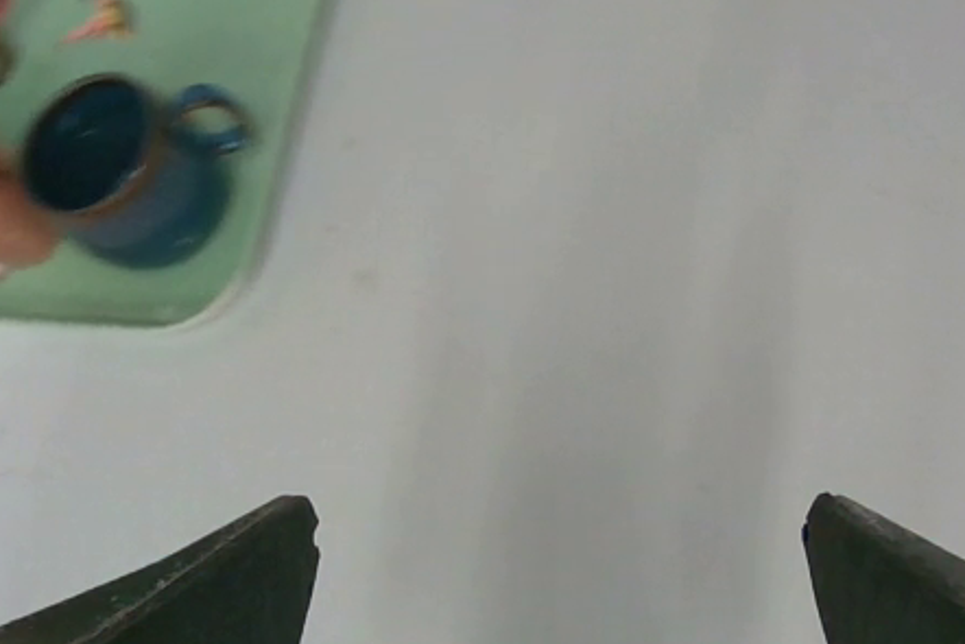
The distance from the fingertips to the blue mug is 0.392m.
